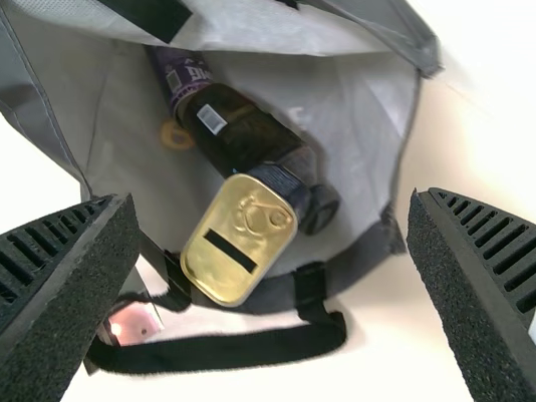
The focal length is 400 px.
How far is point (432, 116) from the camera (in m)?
0.42
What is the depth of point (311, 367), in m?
0.28
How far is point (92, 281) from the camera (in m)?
0.09
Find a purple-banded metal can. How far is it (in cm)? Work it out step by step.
Position in the image: (184, 70)
Endpoints: (161, 82), (207, 65)
Size in the image = √((207 − 161)² + (82 − 65)²) = 49 px
Physical size ≈ 4.9 cm
Depth = focal length × physical size / size in the image = 400 × 4.9 / 49 = 40.0 cm
